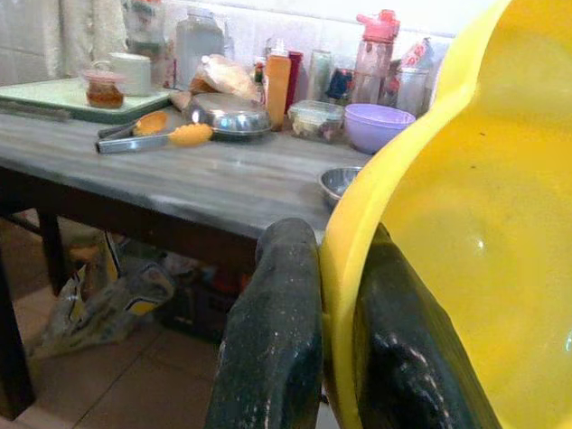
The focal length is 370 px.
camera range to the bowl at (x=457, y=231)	0.130 m
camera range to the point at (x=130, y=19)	0.938 m
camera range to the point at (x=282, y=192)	0.494 m
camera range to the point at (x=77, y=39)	1.114 m
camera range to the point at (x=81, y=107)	0.681 m
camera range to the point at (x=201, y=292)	1.112 m
